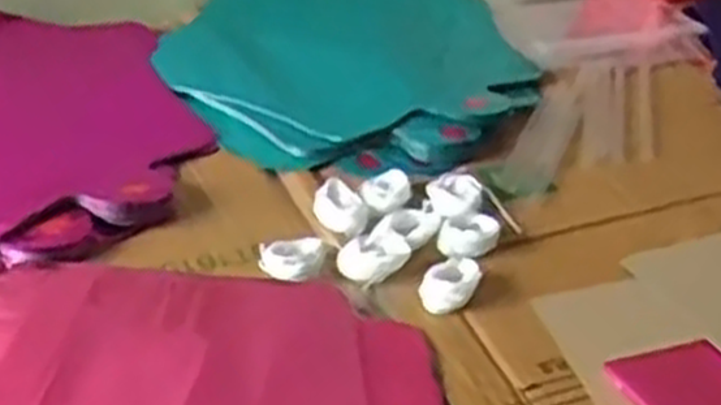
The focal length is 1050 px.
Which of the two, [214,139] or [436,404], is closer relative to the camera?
[436,404]

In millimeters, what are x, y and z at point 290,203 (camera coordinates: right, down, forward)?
(-36, 1, 548)

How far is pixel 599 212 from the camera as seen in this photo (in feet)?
1.76

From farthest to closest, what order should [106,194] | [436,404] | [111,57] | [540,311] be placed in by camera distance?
[111,57], [106,194], [540,311], [436,404]

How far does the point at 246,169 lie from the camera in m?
0.57

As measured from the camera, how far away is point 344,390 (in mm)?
418

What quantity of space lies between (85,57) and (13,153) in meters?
0.12

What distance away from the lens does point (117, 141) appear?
0.57 metres

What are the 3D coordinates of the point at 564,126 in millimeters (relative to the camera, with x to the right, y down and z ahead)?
(116, -43, 602)

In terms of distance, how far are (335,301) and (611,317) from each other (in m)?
0.12

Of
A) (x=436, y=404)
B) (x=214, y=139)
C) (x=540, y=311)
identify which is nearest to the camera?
(x=436, y=404)

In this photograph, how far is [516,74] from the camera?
657mm

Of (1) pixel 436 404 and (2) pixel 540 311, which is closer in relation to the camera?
(1) pixel 436 404

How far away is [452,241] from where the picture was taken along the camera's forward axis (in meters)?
0.50

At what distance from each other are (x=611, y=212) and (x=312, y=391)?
0.670 feet

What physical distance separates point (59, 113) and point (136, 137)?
0.05 meters

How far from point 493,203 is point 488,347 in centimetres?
9.5

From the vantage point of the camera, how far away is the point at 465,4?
73.8cm

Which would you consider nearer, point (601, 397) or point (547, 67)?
point (601, 397)

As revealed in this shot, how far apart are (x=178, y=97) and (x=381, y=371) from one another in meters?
0.26

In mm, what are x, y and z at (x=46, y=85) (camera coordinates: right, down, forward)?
(-185, -69, 613)

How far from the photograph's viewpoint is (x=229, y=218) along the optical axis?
1.741ft

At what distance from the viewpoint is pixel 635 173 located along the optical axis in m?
0.57
